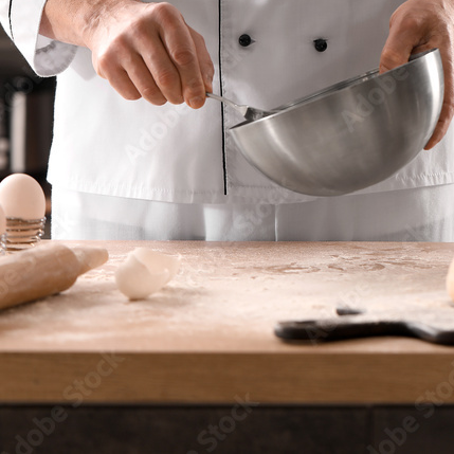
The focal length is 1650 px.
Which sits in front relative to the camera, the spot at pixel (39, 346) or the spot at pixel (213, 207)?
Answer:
spot at pixel (39, 346)
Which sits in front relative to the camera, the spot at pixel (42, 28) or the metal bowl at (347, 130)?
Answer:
metal bowl at (347, 130)
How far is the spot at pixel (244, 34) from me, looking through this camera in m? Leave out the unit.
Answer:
2.28
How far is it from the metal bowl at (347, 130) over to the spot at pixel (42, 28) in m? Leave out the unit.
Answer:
0.55
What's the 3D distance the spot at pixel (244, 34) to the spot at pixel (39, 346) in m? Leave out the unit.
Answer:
0.74
